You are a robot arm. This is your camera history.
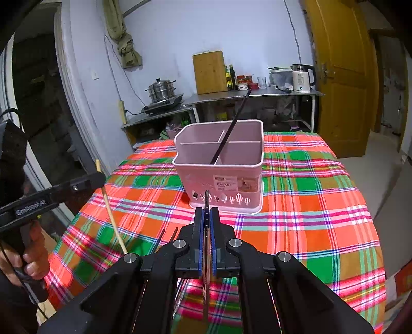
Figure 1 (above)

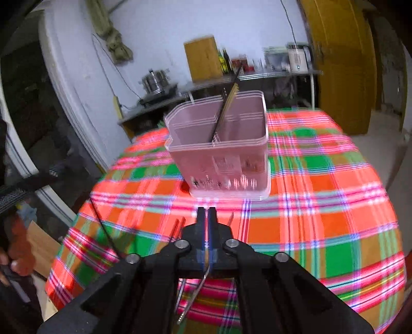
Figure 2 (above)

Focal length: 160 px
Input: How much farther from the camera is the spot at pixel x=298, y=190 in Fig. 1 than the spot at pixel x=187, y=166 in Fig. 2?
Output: 0.04 m
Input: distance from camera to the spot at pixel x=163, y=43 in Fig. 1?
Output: approx. 1.22 m
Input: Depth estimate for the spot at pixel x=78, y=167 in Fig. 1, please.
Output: approx. 2.21 m
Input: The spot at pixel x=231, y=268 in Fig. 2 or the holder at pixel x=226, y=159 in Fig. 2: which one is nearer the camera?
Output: the spot at pixel x=231, y=268 in Fig. 2
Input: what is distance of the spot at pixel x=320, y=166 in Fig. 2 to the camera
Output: approx. 0.24 m
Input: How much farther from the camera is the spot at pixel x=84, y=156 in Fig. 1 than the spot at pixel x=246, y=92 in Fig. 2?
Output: 0.29 m
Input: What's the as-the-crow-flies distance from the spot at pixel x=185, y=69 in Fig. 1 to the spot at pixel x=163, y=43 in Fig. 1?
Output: approx. 0.42 m
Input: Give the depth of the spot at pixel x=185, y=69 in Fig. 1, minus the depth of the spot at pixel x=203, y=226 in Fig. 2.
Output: 1.30 m
